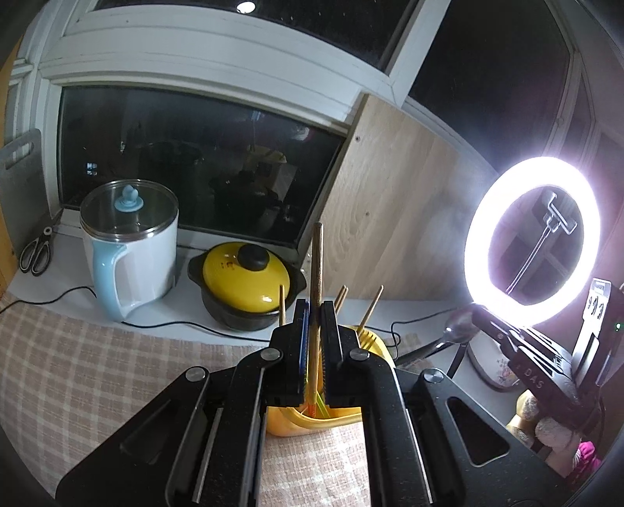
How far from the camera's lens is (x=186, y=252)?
45.0 cm

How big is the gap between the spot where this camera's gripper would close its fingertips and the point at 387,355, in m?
0.186

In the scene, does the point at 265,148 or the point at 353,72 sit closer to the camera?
the point at 353,72

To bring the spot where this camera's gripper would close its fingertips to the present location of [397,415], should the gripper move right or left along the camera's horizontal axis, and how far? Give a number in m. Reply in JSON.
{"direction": "right", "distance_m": 0.022}

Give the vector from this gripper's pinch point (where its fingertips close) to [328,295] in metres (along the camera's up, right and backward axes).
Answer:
(-0.072, 0.034, -0.393)

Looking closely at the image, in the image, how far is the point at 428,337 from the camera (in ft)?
1.736

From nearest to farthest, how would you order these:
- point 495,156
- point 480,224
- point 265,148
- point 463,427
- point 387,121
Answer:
point 463,427 → point 480,224 → point 387,121 → point 265,148 → point 495,156

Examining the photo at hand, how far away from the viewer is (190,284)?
39.5 cm

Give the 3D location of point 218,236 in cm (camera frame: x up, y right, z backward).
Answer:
(2.4, -20.9, -50.7)

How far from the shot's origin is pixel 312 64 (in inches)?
11.50

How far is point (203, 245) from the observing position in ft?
1.559

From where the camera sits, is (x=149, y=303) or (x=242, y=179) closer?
(x=149, y=303)

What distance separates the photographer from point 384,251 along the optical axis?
507 mm

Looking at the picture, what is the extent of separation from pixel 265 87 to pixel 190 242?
34.0cm

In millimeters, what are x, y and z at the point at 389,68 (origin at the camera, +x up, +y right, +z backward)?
(320, 137, -329)

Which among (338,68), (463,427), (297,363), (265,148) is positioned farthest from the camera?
(265,148)

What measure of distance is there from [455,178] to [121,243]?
24.63 inches

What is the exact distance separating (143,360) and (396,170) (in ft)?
1.701

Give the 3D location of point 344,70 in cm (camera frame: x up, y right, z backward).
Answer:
(28.4, 5.0, -30.9)

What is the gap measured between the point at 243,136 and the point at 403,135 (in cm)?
29.0

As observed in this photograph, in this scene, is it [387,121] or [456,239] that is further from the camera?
[456,239]

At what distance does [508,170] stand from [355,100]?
0.262 metres

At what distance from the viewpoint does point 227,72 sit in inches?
10.50

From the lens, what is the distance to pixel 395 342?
0.477 meters

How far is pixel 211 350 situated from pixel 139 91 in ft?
1.513

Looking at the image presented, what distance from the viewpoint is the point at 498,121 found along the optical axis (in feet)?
1.553

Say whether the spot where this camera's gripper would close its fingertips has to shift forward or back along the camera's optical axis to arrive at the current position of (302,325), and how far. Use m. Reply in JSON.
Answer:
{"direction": "back", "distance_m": 0.037}
